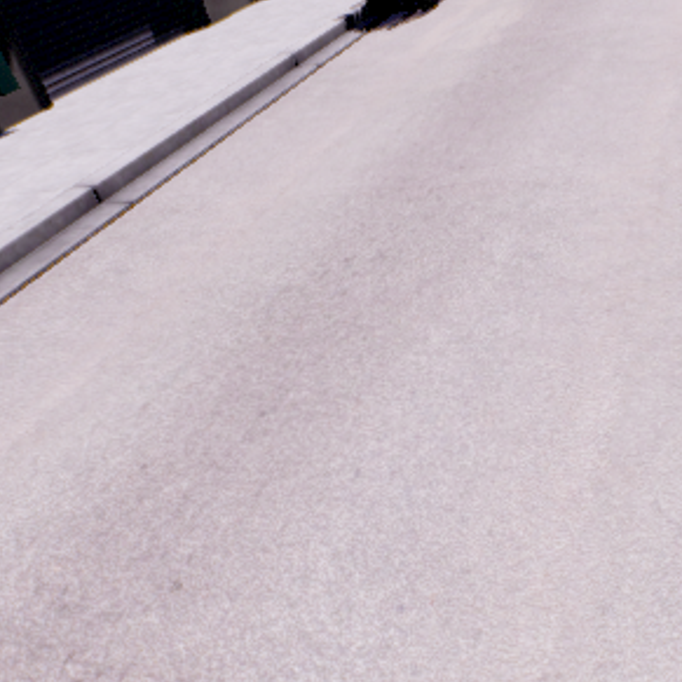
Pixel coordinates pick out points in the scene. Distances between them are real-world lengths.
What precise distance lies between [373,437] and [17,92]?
11010mm

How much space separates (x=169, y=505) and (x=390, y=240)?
3034 millimetres

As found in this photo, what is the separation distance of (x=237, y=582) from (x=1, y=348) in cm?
386

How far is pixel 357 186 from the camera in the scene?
7558 mm

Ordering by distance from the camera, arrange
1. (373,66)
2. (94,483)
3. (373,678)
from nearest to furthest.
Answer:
(373,678) → (94,483) → (373,66)

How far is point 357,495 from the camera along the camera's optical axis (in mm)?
3825

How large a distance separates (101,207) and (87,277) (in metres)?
1.73

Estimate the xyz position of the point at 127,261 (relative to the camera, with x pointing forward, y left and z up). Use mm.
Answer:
(7453, 1922, 709)

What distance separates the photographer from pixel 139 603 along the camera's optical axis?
3649 millimetres

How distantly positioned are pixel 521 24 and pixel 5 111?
8.06 metres

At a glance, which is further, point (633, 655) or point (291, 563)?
point (291, 563)

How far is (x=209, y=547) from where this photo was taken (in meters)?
3.83

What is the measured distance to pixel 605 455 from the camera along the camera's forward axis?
3528 millimetres

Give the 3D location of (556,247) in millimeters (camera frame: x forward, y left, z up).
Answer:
(5433, -1623, 680)

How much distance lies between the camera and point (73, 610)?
3744mm

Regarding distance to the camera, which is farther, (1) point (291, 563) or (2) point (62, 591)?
(2) point (62, 591)

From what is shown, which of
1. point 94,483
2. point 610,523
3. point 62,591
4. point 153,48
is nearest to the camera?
point 610,523

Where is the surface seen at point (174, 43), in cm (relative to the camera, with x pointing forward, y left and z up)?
(1628, 320, 594)

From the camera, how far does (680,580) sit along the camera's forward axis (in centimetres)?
283

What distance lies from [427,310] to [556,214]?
1547 mm

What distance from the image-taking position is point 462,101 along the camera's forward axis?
9.02m

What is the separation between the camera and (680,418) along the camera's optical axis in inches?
141

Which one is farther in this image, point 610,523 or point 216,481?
point 216,481
